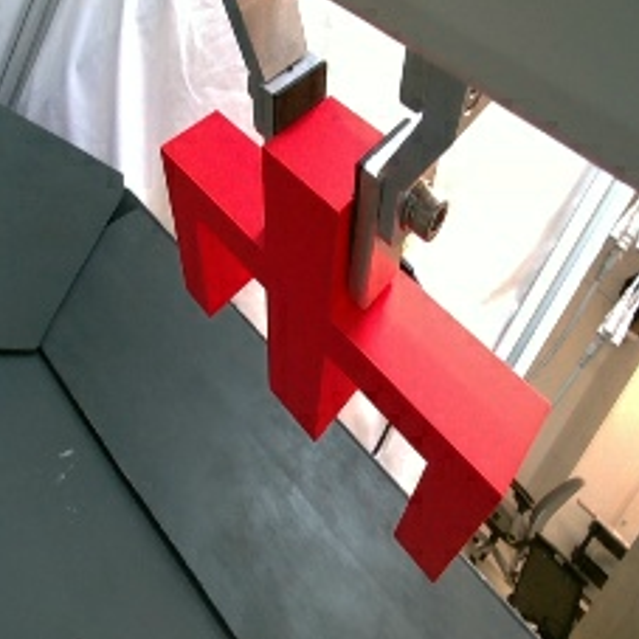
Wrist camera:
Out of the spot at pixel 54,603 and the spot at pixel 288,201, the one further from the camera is the spot at pixel 54,603.
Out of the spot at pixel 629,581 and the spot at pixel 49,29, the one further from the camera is the spot at pixel 629,581.
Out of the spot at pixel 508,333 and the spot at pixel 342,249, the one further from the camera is the spot at pixel 508,333.
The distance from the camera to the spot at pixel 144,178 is 66.9 centimeters.
